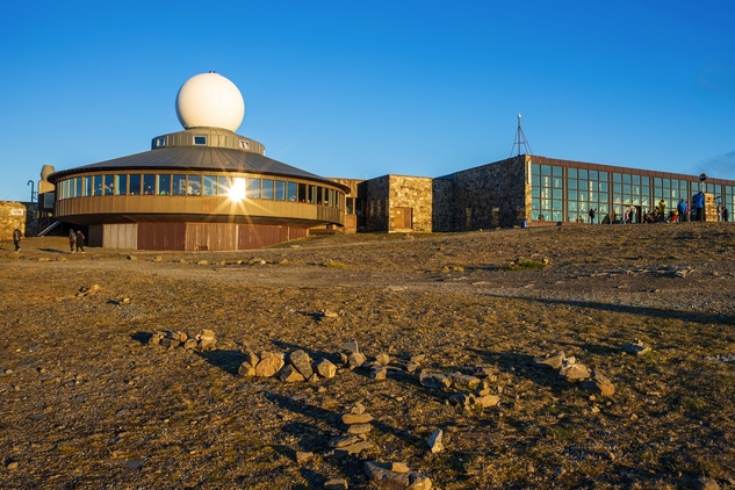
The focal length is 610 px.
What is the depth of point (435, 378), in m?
6.17
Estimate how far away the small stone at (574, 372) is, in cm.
645.3
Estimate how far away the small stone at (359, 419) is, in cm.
518.8
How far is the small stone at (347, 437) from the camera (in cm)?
476.6
